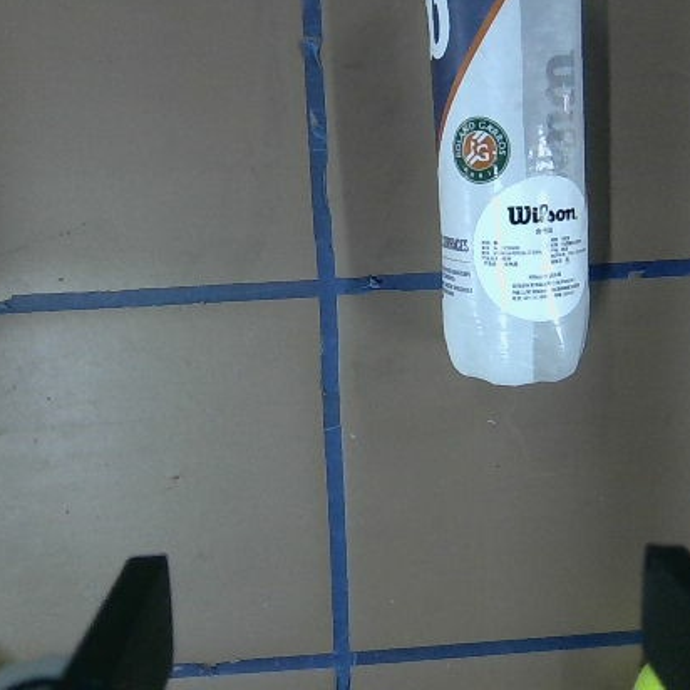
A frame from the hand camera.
Determine the axial distance between the fingertips and the bucket at x=511, y=230. (in centimetres) Number only.
Answer:
21.1
With a tolerance of 4.3 cm, is the gripper pointed at the bucket at x=511, y=230? (Y/N)
Answer:
N
